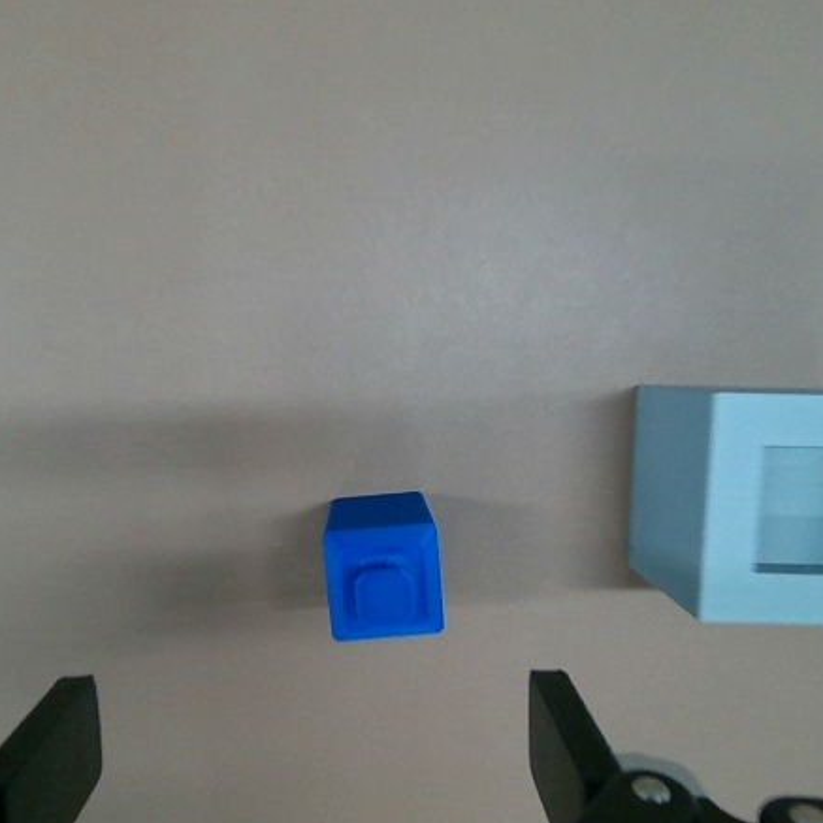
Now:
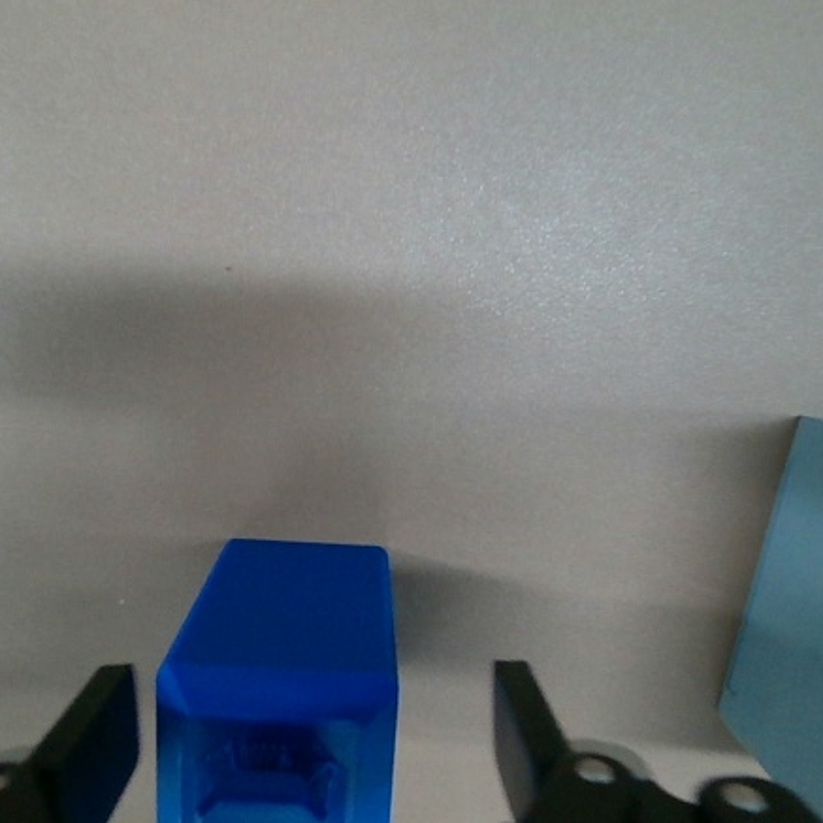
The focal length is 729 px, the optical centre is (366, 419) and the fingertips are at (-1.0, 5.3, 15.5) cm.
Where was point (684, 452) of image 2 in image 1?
[577, 414]
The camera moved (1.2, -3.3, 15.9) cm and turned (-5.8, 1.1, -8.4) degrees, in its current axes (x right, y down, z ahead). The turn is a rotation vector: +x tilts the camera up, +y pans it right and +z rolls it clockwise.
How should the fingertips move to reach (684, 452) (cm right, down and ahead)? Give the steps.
Same point in image 1: (577, 414)
Lens distortion: small
Without the rotation = (577, 414) rotated by (5.8, -1.1, 8.4) degrees = (567, 370)
Parallax in x = 567 - 684 = -117 px
Pixels from centre = 567 - 366 = 201 px
Depth = (focal length · move right - pixels from centre · move ahead) / parallax = (729 · 1.2 - 201 · 15.9) / (-117) = (874.8 - 3195.9) / (-117) = -2321.1 / (-117) = 19.8 cm
Right of the camera = (x - centre x) · depth / focal length = (684 - 366) · 19.8 / 729 = 8.6 cm
Down from the camera = (y - centre y) · depth / focal length = (452 - 419) · 19.8 / 729 = 0.9 cm
From the fingertips = (right, down, depth) - fingertips = (8.6, 0.9, 19.8) - (-1.0, 5.3, 15.5) = (9.6, -4.4, 4.3) cm
Between the fingers? no
